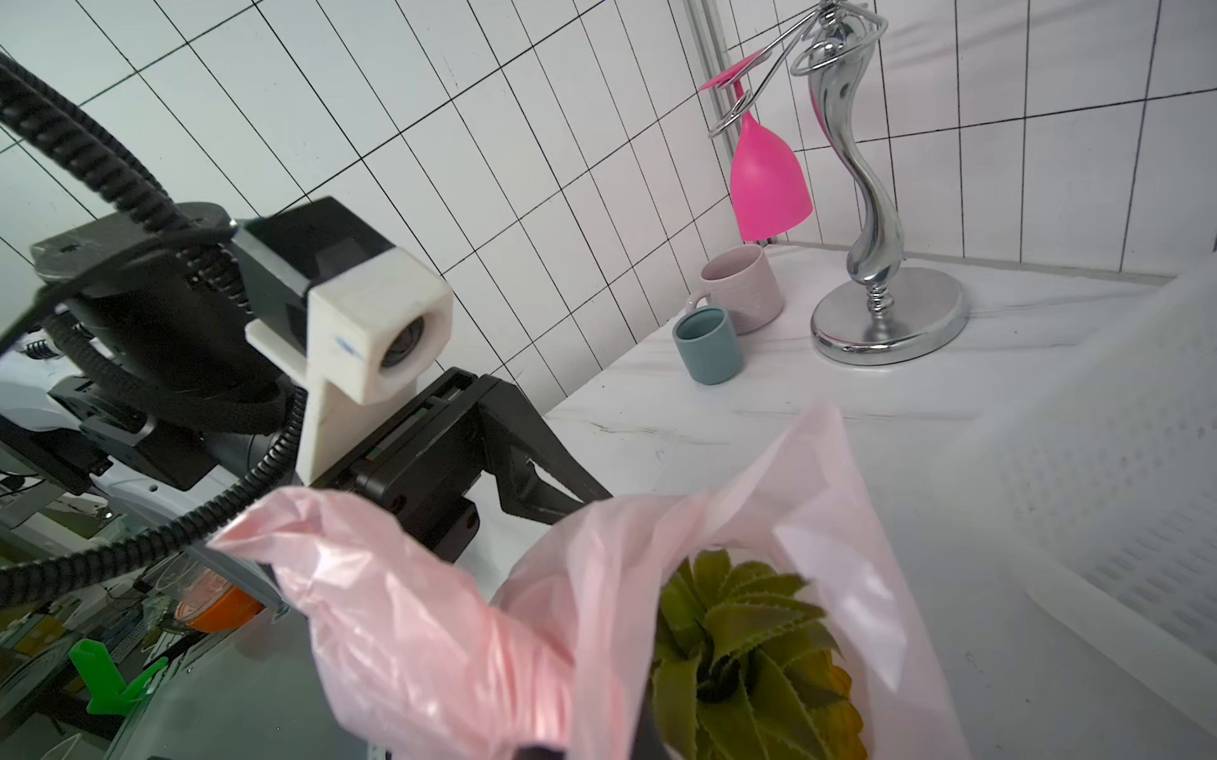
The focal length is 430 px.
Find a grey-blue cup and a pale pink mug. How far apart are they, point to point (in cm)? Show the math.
Grey-blue cup: pixel (703, 334), depth: about 57.4 cm
Pale pink mug: pixel (737, 286), depth: about 57.1 cm
Difference across the image: about 7.4 cm
Depth difference = 57.4 - 57.1 = 0.3 cm
Total distance = sqrt(difference across the image^2 + depth difference^2) = sqrt(7.4^2 + 0.3^2) = 7.4 cm
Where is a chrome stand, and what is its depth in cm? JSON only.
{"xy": [897, 320], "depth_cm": 45.7}
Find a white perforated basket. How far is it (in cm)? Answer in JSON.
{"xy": [1084, 468], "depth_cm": 25.4}
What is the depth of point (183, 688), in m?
0.641
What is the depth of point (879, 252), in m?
0.437
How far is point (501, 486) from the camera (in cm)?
20.7
